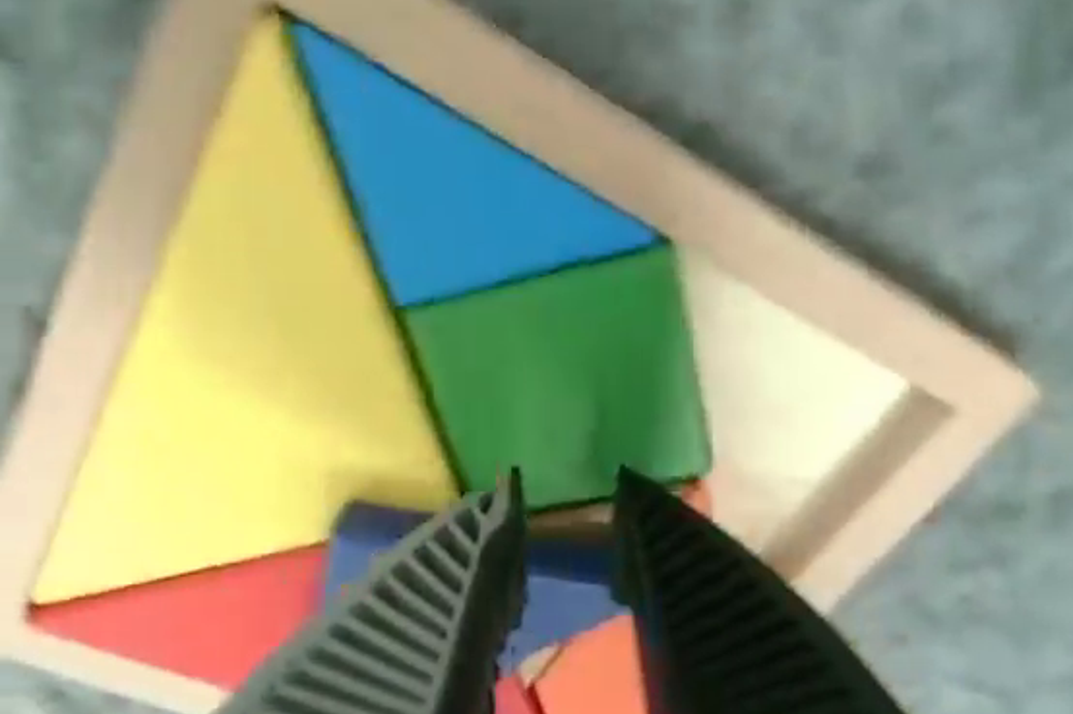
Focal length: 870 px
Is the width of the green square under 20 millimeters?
No.
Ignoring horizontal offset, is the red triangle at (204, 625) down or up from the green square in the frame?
down
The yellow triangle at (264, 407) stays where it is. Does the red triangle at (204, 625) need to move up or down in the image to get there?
up
